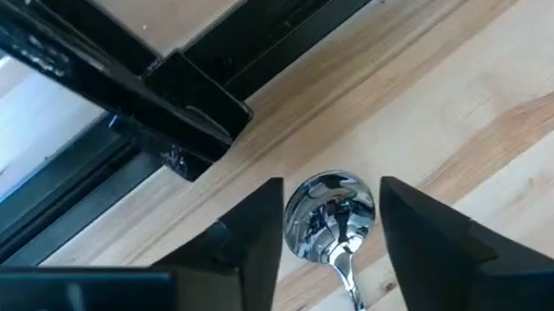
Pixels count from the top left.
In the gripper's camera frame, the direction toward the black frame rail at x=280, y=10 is up.
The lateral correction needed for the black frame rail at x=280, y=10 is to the left.
